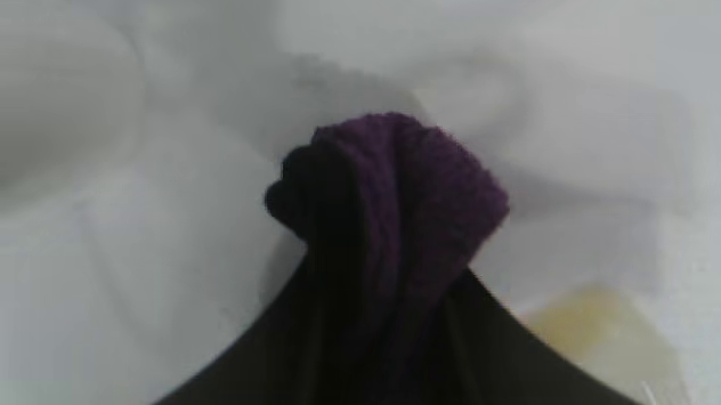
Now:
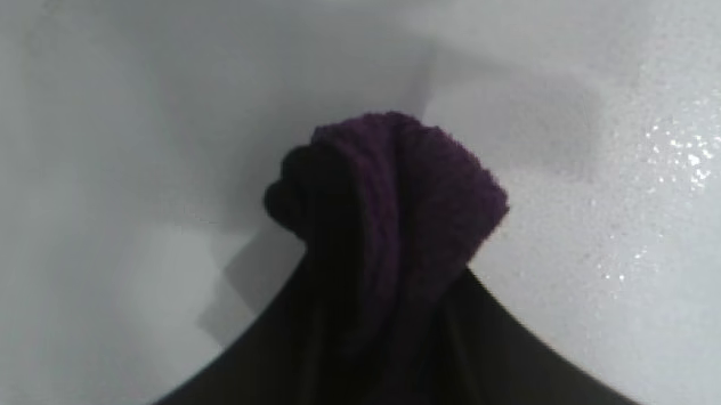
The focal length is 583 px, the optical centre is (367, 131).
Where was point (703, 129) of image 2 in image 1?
out of view
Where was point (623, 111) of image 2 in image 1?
out of view
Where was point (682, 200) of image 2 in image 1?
out of view
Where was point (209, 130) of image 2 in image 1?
[641, 220]
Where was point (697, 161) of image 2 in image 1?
out of view
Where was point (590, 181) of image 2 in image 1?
out of view
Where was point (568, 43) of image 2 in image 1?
out of view
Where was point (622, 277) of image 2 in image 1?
out of view
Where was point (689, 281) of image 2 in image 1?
out of view
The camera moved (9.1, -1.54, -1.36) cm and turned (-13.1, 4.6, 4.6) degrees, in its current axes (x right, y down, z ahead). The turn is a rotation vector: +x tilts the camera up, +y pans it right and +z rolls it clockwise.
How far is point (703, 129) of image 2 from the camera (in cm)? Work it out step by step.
Match in image 1: out of view, so can't triangulate
Estimated depth ≈ 13.5 cm
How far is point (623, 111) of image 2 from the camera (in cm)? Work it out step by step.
Match in image 1: out of view, so can't triangulate
Estimated depth ≈ 13.6 cm
